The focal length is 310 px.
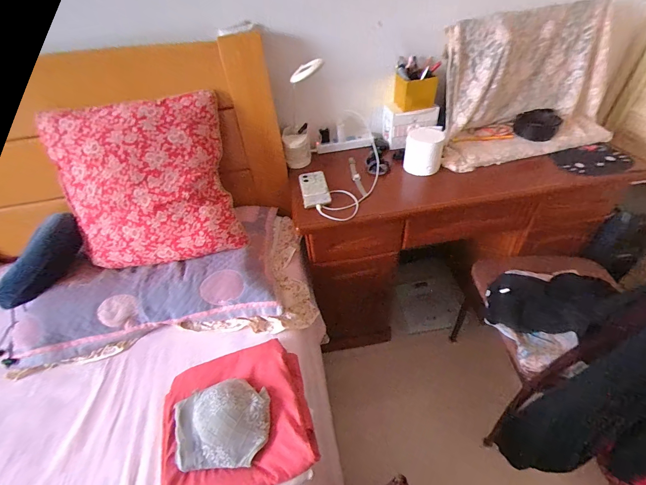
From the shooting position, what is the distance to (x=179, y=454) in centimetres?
56.3

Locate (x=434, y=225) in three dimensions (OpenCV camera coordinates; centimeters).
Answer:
(38.4, -5.9, 105.6)

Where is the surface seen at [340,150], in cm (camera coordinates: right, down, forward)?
(6.3, -33.3, 110.2)

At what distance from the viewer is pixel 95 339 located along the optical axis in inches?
33.04

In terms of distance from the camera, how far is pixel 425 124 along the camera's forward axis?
3.306 ft

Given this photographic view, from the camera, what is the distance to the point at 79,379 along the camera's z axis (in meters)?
0.791

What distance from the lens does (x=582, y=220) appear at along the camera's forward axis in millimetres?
1010

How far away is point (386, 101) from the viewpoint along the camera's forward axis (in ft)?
3.403

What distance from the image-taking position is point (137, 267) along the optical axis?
0.903 metres

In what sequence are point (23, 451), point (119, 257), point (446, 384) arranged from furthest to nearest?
point (446, 384)
point (119, 257)
point (23, 451)

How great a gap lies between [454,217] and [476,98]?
0.376 metres

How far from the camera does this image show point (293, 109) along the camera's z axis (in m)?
0.983

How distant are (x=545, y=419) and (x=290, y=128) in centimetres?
104.2

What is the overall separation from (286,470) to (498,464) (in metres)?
0.852

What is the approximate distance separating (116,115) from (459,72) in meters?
0.953

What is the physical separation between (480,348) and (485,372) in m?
0.088

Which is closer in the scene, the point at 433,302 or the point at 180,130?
the point at 180,130

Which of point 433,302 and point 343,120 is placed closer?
point 343,120

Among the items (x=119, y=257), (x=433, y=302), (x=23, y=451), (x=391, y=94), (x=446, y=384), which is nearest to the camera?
(x=23, y=451)

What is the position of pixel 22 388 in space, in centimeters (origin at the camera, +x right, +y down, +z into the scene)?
(-77.2, 37.4, 78.6)

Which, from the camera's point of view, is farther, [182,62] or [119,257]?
[119,257]

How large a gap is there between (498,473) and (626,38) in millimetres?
1563

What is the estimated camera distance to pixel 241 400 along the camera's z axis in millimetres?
585
